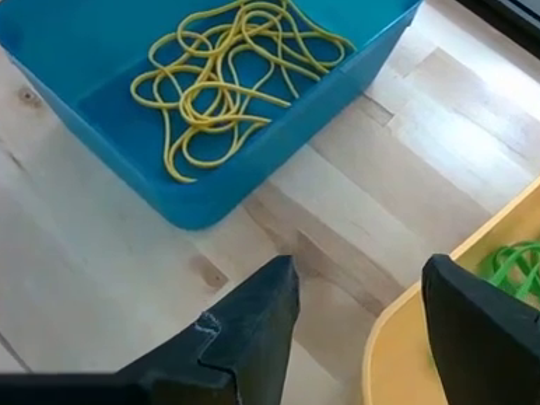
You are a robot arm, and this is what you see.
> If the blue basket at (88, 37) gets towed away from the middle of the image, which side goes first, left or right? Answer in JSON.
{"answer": "left"}
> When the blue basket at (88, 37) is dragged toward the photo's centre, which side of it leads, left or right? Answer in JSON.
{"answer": "right"}
